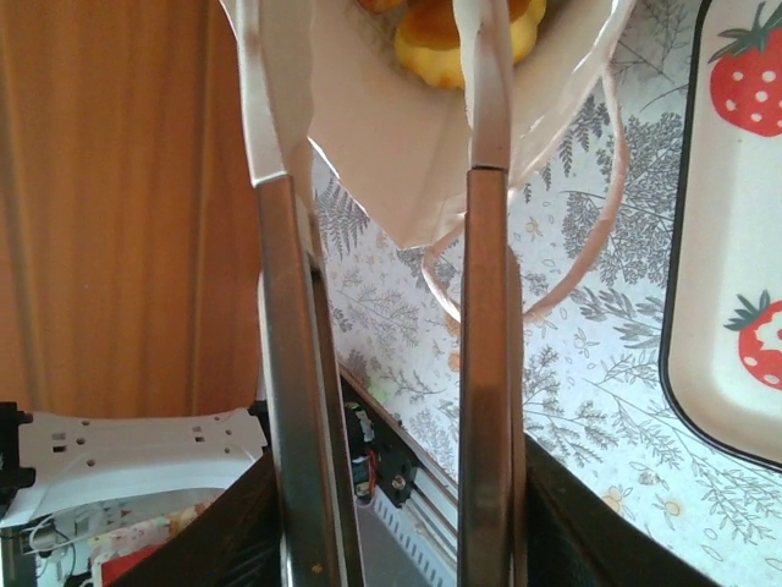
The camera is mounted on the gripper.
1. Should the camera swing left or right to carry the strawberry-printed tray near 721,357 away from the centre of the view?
left
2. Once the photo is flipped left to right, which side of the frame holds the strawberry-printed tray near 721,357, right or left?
left
